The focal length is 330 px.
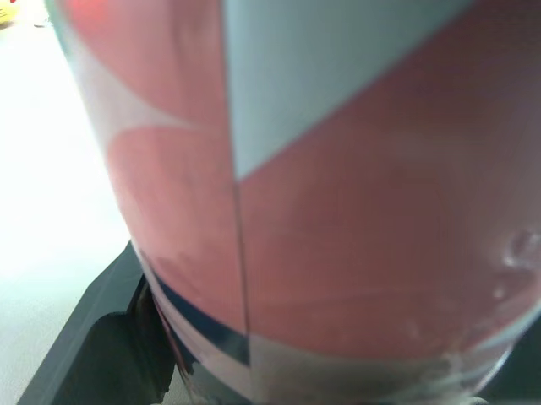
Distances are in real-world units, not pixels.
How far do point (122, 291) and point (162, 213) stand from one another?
0.064 ft

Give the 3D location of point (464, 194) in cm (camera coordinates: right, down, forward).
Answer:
(2.6, -0.1, 4.5)

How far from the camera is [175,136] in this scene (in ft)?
0.157

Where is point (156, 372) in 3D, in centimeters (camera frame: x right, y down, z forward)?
(-2.4, 3.5, 6.8)

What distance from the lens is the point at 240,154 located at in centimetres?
4.6

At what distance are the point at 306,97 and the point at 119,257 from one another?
0.051m

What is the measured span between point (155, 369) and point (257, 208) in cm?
4.5

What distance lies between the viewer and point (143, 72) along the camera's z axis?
1.85 inches

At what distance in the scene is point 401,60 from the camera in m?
0.040

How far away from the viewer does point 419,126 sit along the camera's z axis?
42mm

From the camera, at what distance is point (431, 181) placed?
0.044 m

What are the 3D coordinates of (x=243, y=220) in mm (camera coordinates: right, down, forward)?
(-4, 3, 48)

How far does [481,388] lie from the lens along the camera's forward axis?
2.45 inches

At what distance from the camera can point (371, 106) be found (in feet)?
0.137

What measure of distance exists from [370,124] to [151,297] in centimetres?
5.1

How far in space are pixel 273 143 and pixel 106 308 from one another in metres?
0.043

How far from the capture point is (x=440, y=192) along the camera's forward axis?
0.147ft
